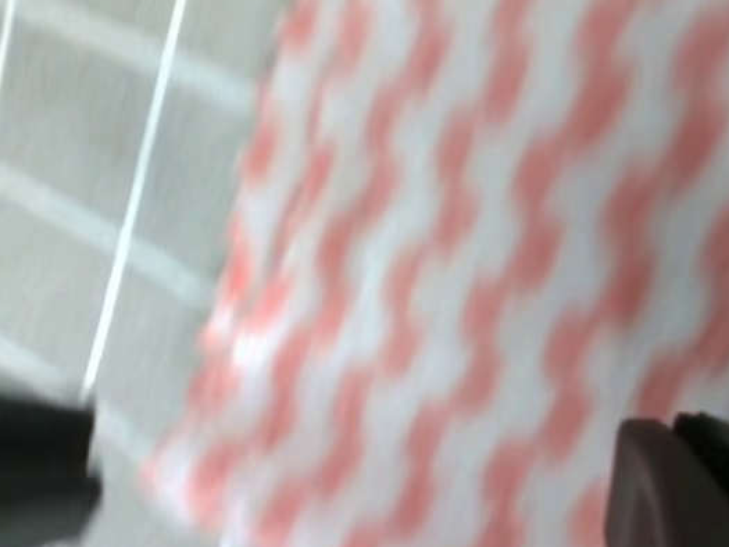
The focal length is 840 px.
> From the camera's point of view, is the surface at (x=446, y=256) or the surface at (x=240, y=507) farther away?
surface at (x=240, y=507)
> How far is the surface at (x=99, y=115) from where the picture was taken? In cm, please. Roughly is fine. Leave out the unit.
18
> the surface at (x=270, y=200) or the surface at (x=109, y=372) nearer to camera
surface at (x=270, y=200)
